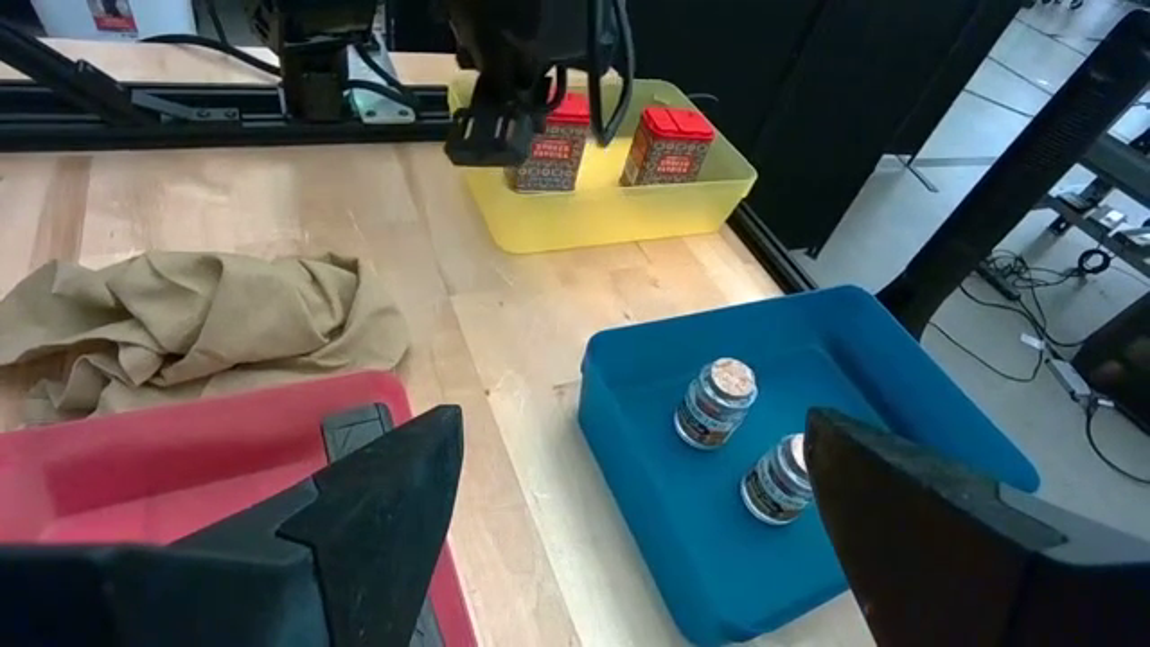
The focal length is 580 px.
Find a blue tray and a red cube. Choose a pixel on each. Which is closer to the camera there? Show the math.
Blue tray: pixel (744, 574), depth: about 34.7 cm
Red cube: pixel (676, 133), depth: about 52.8 cm
Compare the depths: 34.7 < 52.8
Closer: blue tray
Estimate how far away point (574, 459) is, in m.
0.373
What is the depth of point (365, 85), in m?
0.545
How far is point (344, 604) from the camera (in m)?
0.063
